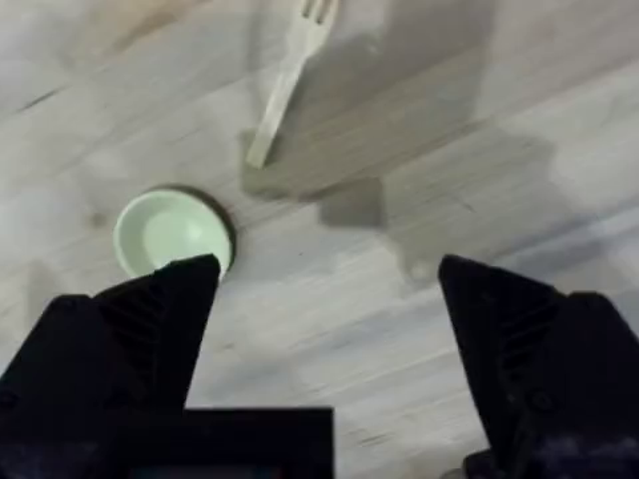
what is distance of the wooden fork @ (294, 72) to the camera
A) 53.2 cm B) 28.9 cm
B

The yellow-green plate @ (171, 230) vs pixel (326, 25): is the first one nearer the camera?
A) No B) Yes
A

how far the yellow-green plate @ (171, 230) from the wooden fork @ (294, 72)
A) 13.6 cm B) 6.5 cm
A

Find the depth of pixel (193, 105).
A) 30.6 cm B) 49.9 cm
A

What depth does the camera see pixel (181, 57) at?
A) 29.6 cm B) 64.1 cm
A

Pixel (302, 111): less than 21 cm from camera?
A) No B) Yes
A

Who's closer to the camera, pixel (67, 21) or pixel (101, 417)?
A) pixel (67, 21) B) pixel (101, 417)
B

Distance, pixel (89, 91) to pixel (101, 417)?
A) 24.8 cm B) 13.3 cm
A

